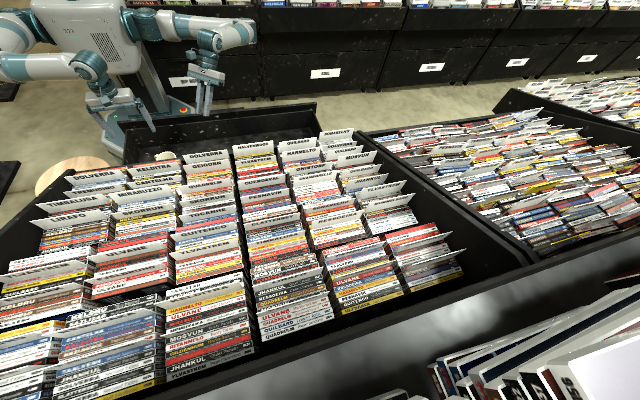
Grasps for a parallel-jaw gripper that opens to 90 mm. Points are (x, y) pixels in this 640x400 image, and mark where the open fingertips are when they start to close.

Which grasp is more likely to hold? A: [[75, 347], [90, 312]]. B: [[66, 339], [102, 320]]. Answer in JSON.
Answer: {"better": "A", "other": "too_narrow"}

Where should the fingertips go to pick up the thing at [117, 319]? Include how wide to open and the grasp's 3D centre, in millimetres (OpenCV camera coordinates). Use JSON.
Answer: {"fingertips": [[94, 337], [96, 316]], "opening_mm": 34, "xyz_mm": [-381, 215, 426]}

